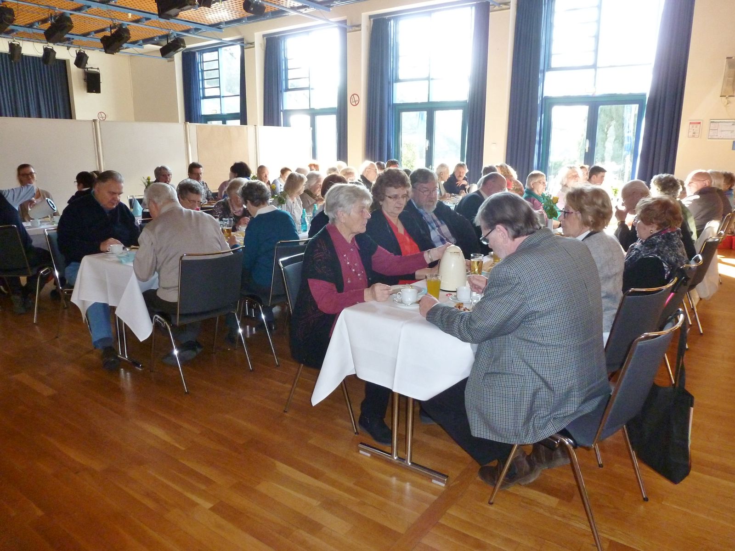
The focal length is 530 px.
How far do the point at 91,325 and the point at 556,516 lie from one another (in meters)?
3.15

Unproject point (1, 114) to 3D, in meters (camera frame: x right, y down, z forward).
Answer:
(-8.36, -3.68, 12.15)

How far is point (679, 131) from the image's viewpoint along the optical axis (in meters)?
7.85

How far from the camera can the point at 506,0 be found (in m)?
8.73

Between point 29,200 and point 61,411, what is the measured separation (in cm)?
394

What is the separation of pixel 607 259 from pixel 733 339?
2495 millimetres

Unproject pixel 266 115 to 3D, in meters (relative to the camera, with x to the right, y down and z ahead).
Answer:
(-2.33, -3.67, 12.23)

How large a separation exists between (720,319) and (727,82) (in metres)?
4.39

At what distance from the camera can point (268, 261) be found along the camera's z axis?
3.82 meters

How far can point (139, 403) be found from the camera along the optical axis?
10.3 ft

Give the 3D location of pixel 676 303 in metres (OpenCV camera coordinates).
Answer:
(1.69, 0.15, 2.91)

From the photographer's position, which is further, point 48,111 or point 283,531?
point 48,111

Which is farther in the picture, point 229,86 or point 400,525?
point 229,86

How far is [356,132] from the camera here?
1100 centimetres

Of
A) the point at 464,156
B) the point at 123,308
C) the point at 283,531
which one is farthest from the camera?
the point at 464,156

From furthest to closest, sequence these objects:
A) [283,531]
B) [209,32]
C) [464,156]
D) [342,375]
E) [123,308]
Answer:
[209,32] → [464,156] → [123,308] → [342,375] → [283,531]

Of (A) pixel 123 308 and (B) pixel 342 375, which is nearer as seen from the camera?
(B) pixel 342 375

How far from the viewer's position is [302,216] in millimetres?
5383

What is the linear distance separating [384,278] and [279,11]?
367 inches

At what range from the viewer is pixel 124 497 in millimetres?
2287

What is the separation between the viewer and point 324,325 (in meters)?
2.65

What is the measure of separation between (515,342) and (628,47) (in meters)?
8.18

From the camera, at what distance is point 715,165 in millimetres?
7648
